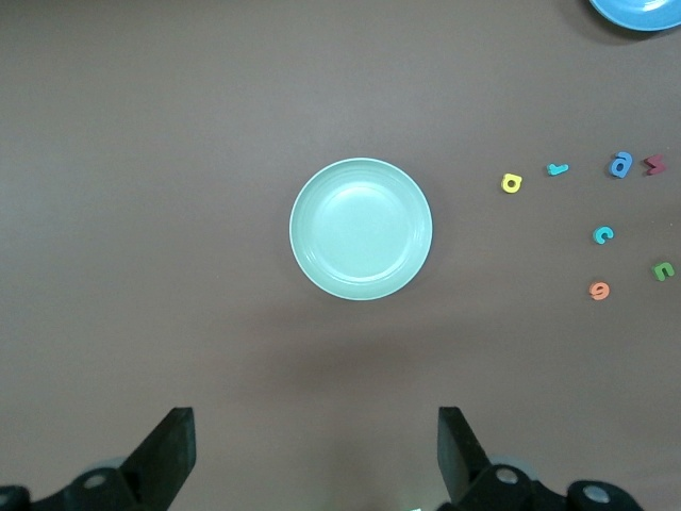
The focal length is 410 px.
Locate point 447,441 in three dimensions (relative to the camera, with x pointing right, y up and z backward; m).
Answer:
(0.035, -0.061, -0.138)

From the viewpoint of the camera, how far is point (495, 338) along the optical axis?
61.6 cm

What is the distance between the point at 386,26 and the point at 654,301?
55.3 cm

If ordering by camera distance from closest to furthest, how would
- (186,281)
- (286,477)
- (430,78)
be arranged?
(430,78)
(186,281)
(286,477)

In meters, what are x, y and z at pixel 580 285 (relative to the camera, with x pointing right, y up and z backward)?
(0.348, -0.038, -0.602)

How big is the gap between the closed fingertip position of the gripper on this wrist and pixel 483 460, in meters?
0.070

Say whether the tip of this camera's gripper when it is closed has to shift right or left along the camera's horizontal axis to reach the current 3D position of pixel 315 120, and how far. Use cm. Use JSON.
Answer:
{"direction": "left", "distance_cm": 2.9}

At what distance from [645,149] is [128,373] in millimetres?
827

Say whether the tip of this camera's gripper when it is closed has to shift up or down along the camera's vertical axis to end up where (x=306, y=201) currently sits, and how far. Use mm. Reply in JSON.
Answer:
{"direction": "up", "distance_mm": 144}

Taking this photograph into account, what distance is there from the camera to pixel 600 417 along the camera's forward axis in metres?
0.632

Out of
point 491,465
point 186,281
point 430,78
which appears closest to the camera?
point 491,465

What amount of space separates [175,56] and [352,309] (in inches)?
17.04

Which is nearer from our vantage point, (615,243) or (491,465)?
(491,465)

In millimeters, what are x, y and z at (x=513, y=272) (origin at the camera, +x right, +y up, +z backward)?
(248, -17, -601)

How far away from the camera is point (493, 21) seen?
54.9 cm

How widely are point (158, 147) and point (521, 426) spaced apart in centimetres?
68.5

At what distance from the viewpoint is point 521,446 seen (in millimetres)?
641

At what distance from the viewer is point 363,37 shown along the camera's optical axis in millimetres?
555

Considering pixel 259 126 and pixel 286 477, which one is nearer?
pixel 259 126

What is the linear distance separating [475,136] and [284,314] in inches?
14.70

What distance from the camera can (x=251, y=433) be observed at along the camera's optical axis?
647mm

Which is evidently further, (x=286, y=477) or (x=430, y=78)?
(x=286, y=477)

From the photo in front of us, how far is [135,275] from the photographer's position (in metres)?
0.612

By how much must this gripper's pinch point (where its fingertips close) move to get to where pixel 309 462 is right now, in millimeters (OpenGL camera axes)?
(-45, -260, -489)

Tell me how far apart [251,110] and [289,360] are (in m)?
0.368

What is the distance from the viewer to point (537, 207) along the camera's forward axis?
0.586 meters

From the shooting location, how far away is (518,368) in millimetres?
622
